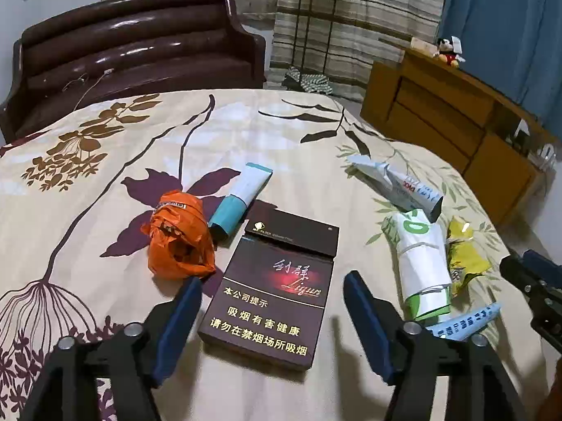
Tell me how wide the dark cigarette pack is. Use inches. 2.1
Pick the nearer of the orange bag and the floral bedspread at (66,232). orange bag
